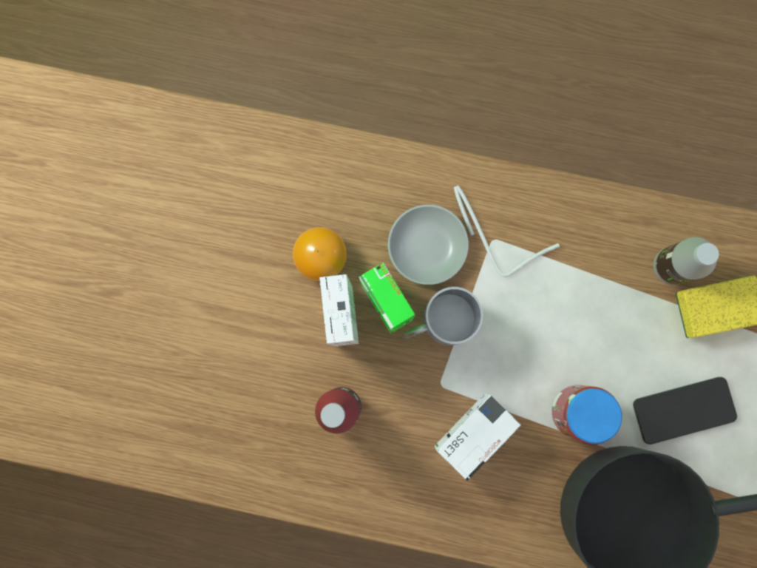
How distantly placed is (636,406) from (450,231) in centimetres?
38.4

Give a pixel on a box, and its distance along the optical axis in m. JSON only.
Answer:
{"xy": [387, 297], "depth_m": 1.221}

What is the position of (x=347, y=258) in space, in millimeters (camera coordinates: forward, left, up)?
(1402, 48, 39)

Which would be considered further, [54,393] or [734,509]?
[54,393]

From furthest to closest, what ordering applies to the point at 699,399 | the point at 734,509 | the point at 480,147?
the point at 480,147 > the point at 699,399 > the point at 734,509

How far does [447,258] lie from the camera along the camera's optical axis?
4.576 ft

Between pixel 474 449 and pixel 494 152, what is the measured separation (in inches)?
39.58

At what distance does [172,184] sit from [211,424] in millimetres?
375

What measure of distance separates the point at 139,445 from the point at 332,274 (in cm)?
39.4

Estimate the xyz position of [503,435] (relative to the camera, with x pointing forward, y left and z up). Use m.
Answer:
(1.297, -0.178, -0.217)

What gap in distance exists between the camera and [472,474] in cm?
129.3

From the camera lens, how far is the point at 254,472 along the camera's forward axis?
4.514ft

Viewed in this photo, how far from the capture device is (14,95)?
4.695ft

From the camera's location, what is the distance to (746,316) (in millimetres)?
1346

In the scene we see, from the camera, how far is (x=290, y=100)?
2148mm

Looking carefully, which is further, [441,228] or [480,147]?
[480,147]

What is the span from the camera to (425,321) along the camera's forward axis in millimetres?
1316

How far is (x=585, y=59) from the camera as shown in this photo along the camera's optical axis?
7.047 ft

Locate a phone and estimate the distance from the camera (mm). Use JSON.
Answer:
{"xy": [684, 410], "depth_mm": 1366}
